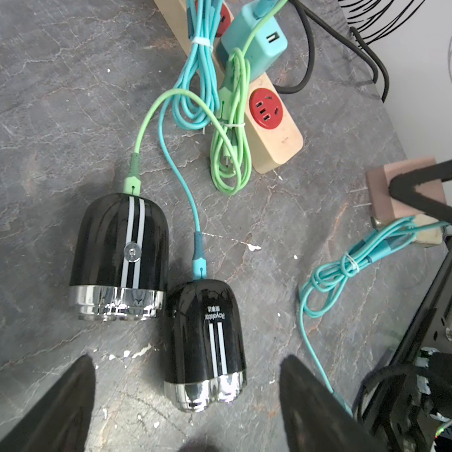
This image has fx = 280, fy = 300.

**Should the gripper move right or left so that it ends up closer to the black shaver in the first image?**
left

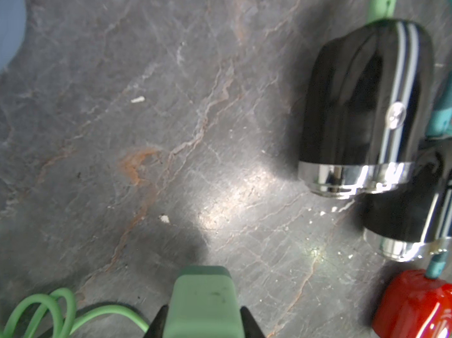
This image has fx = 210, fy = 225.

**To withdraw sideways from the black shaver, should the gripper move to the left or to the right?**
left

